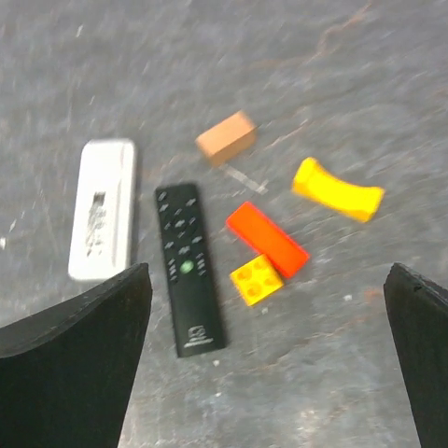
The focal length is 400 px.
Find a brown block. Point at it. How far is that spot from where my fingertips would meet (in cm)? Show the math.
Where the fingertips would meet: at (268, 270), depth: about 15.0 cm
Brown block: at (225, 137), depth: about 37.2 cm
Forward = object depth - fingertip depth = 37.2 - 15.0 = 22.2 cm
Right of the fingertips: about -4.2 cm
Down from the fingertips: about -9.7 cm
Distance = sqrt(forward^2 + right^2 + down^2) = sqrt(22.2^2 + (-4.2)^2 + (-9.7)^2) = 24.6 cm
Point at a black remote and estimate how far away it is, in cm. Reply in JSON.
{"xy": [189, 269], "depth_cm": 33.9}
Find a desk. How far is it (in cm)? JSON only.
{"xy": [439, 93], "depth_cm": 42.4}
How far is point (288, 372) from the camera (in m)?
0.326
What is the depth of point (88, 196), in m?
0.354
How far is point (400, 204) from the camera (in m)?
0.379
